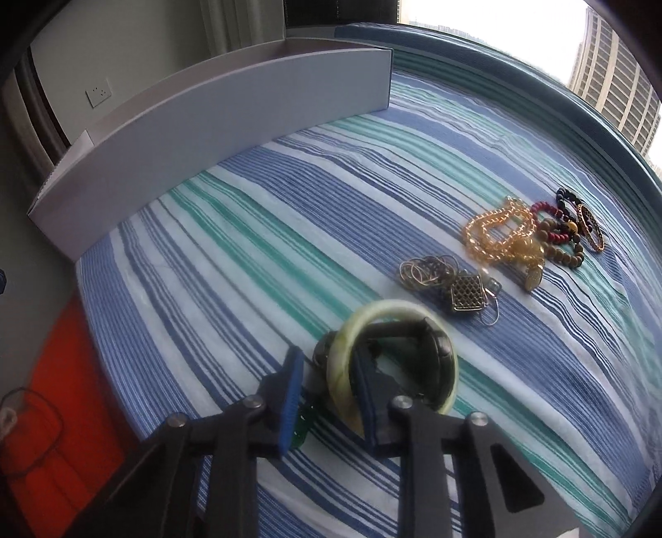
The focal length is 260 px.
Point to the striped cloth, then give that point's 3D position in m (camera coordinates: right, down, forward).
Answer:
(248, 256), at (-0.060, -0.019, 0.181)

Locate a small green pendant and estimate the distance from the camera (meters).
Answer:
(302,430), 0.124 meters

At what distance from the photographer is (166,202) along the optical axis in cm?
22.2

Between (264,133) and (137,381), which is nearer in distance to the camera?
(137,381)

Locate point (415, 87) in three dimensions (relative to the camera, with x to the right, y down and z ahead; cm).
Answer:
(17.0, -38.8, 37.2)

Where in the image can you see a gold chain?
[495,235]

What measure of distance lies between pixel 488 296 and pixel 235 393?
7.07 inches

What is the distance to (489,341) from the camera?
14.2 centimetres

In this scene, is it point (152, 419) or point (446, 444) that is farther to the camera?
point (152, 419)

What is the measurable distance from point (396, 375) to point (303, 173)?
7.44 inches

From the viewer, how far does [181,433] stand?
56 mm

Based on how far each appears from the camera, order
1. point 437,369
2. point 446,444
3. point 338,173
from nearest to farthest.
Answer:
point 446,444 → point 437,369 → point 338,173

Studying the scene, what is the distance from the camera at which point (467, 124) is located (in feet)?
0.959

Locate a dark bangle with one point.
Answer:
(438, 356)

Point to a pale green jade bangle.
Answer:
(374, 327)

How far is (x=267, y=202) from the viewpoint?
207mm

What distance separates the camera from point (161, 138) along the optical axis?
18.2cm

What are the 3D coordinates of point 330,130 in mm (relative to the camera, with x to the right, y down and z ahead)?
(2, -184, 269)

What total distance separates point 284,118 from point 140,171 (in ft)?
0.569

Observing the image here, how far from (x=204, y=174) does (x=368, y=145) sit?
0.606 ft

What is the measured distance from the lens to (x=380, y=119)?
11.27 inches

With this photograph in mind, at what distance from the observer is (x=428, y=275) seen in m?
0.156
